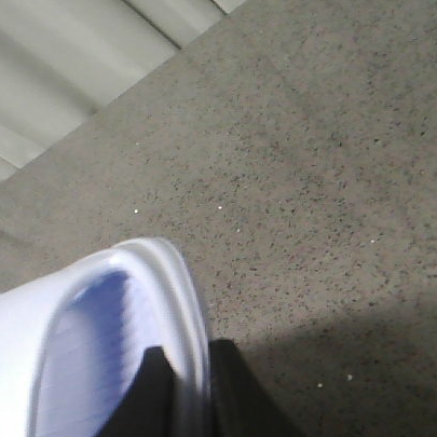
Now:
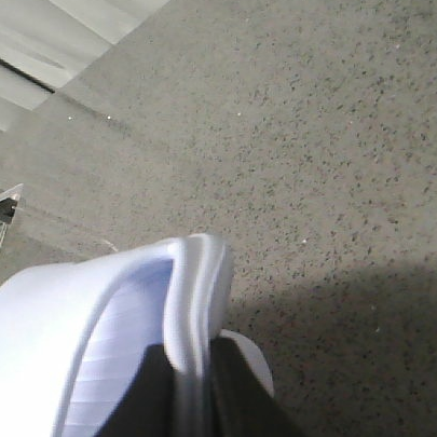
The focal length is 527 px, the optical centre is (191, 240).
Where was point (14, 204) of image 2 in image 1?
out of view
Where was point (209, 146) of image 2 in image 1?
[113, 238]
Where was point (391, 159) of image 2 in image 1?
[248, 228]
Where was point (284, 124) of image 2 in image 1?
[172, 214]
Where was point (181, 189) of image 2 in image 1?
hidden
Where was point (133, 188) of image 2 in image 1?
hidden
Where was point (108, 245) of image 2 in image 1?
hidden
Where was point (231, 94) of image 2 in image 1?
[128, 197]
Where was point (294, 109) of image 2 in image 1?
[178, 203]
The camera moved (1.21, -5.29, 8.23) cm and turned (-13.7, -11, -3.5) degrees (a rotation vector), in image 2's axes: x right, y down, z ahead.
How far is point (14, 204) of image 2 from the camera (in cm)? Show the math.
Match in image 1: out of view, so can't triangulate
Depth: about 94.0 cm
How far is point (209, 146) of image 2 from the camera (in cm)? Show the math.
Match in image 1: (113, 238)
Lens distortion: small
Corrected for the turn = (113, 238) rotated by (13.7, 11, 3.5) degrees = (219, 108)
Parallax in y = 108 - 146 = -38 px
Pixels from centre = 108 - 240 = -132 px
Depth = (focal length * move down - pixels from centre * move ahead) / parallax = (527 * (-5.29) - (-132) * 8.23) / (-38) = (-2787.83 - (-1086.36)) / (-38) = -1701.47 / (-38) = 44.8 cm
